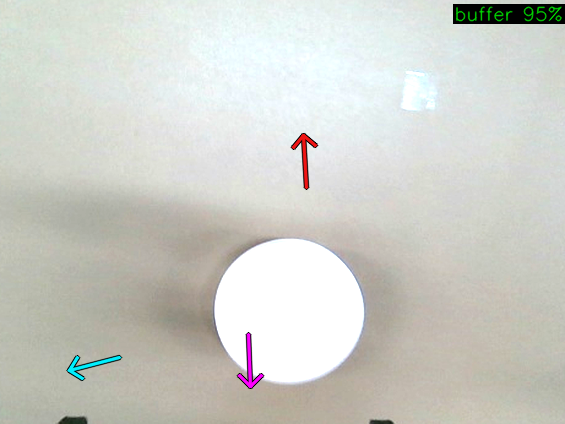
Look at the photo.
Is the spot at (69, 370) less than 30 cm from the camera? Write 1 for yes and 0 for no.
0
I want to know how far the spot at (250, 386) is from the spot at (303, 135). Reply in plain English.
The spot at (303, 135) lies at a distance from the spot at (250, 386) of about 23.6 cm.
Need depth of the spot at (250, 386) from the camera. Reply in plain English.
In camera coordinates, the spot at (250, 386) has a depth of 43.7 cm.
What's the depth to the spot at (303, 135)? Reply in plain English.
Relative to the camera, the spot at (303, 135) sits at a depth of 40.0 cm.
